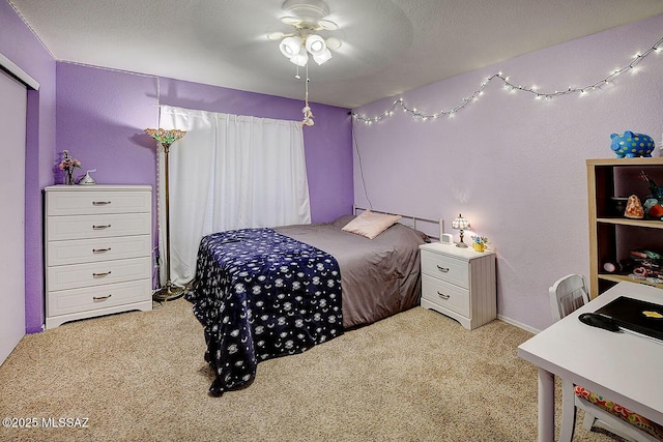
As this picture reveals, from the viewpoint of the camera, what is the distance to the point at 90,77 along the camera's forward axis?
309 centimetres

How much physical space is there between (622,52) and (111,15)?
11.2 ft

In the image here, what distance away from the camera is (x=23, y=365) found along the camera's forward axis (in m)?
2.13

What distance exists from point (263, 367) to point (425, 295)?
1.69 meters

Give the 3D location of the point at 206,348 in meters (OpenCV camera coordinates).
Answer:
(-0.95, 0.97, 2.39)

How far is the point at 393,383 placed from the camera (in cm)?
197

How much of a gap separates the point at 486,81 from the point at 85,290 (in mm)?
4062

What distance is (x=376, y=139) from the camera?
166 inches

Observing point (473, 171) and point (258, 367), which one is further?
point (473, 171)

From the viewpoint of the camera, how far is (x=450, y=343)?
8.03ft

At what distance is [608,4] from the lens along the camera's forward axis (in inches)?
74.1

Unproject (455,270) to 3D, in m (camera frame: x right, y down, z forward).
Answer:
(1.09, 0.44, 2.77)

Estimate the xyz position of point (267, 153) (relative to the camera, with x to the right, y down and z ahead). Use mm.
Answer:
(-808, -854, 3996)

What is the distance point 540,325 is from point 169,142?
12.5ft

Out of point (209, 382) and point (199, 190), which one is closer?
point (209, 382)

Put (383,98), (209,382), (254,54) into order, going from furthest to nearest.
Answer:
(383,98)
(254,54)
(209,382)

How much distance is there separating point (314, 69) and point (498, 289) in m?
2.69

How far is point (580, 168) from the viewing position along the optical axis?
2.31 meters

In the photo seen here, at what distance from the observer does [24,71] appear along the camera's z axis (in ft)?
7.34

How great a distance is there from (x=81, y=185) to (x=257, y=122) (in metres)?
1.93

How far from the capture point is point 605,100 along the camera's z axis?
7.17ft

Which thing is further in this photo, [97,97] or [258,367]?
[97,97]

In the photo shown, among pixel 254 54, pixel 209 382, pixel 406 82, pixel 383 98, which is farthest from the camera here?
pixel 383 98
